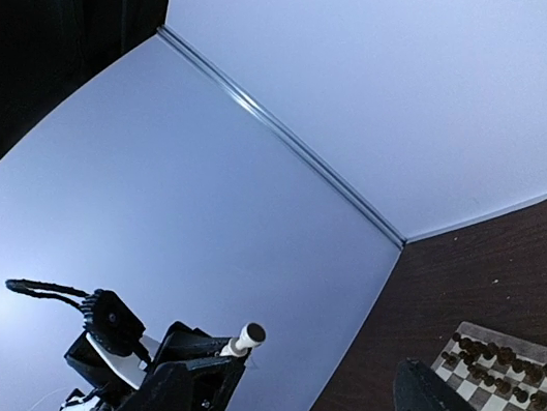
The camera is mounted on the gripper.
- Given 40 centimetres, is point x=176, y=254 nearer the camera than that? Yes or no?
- no
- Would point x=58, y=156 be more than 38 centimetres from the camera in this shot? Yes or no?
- yes
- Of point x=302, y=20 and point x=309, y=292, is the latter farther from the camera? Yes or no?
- yes
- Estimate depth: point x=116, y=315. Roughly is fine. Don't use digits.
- twenty-five centimetres
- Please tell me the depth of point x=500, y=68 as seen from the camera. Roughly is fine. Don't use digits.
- forty-six centimetres
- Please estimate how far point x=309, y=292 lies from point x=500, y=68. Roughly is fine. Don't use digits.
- sixty-five centimetres
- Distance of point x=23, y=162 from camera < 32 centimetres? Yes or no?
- no
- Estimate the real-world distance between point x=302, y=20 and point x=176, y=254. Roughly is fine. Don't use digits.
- fifty-seven centimetres
